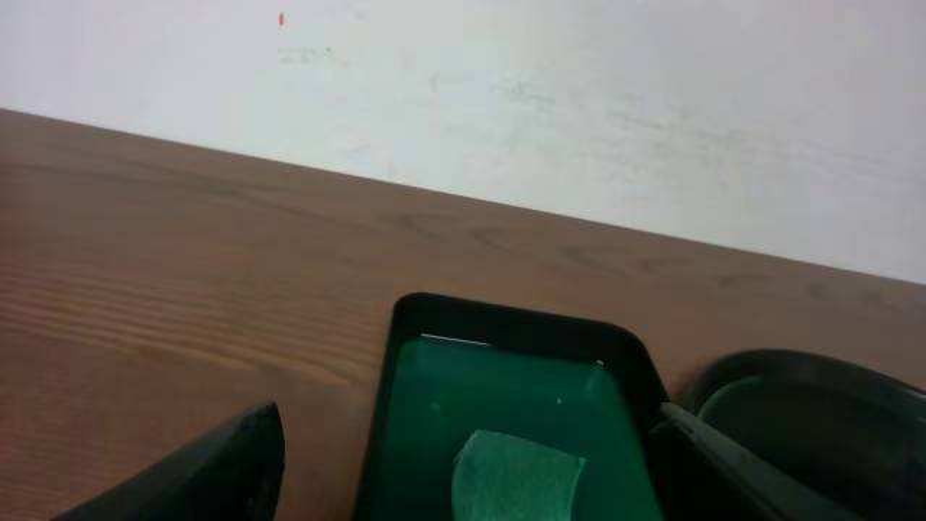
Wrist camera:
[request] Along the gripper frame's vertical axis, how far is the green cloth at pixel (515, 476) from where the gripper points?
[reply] Move 13.5 centimeters down.
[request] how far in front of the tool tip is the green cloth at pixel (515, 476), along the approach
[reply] 9.8 centimeters more.
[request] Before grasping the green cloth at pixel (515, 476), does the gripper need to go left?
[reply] No.
